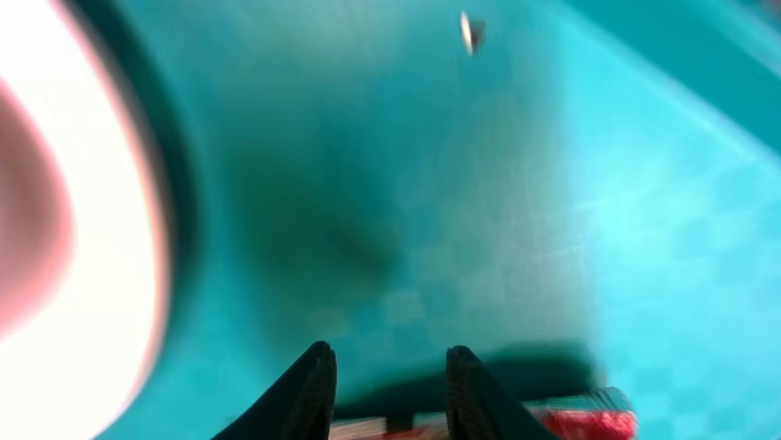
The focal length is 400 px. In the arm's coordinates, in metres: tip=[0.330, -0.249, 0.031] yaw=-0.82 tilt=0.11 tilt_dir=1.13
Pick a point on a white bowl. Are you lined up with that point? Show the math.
White bowl: pixel (82, 230)
Spot straight below the gripper: (393, 288)
Gap right in the image ≈ -0.091 m
Gap up in the image ≈ 0.022 m
Image right, in the arm's axes = (cos(yaw), sin(yaw)) = (cos(-0.82), sin(-0.82)) = (0.682, -0.731)
Image up, in the arm's axes = (-sin(yaw), cos(yaw)) = (0.731, 0.682)
Move = gap right × image right + gap up × image up = -0.091 × (0.682, -0.731) + 0.022 × (0.731, 0.682) = (-0.046, 0.082) m
New position = tip + move = (0.330, -0.249) + (-0.046, 0.082) = (0.284, -0.167) m
Length of the move = √((-0.046)² + 0.082²) = 0.094 m
Lined up (within 0.02 m)? 0.094 ≥ 0.02, so no
